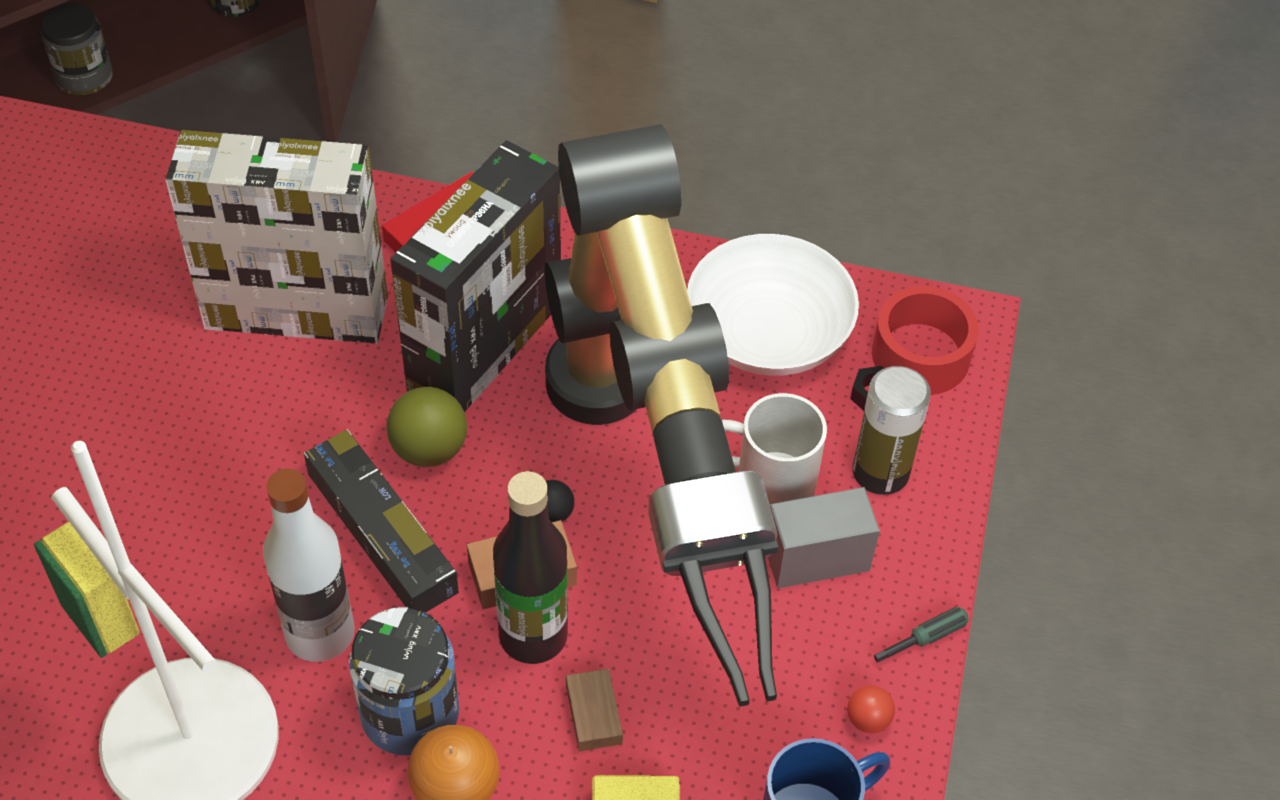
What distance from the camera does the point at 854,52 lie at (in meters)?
2.940

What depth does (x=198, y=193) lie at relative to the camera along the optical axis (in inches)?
65.31

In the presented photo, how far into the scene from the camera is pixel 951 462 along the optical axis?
1.755m

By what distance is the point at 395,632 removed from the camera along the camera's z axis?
1507mm

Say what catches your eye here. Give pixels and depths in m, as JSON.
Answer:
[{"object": "box", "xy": [478, 275], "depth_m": 1.652}, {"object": "bottle", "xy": [530, 575], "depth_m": 1.506}]

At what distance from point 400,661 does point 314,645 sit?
0.133m

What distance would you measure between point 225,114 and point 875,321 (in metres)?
1.342

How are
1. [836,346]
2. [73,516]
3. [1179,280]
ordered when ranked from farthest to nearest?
[1179,280]
[836,346]
[73,516]

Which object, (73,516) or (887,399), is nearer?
(73,516)

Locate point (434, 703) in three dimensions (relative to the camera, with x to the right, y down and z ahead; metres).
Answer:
(-0.164, 0.242, 1.508)

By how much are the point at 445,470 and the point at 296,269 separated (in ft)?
0.751

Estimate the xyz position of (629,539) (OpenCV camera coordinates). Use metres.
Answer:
(-0.009, 0.125, 1.697)

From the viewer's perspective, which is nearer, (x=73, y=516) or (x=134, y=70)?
(x=73, y=516)

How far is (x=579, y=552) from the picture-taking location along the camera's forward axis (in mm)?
1688

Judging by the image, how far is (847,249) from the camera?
2707 millimetres

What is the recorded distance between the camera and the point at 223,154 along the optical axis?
65.54 inches

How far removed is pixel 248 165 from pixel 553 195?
27.0cm

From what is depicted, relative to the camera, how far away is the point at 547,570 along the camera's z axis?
1.508 metres
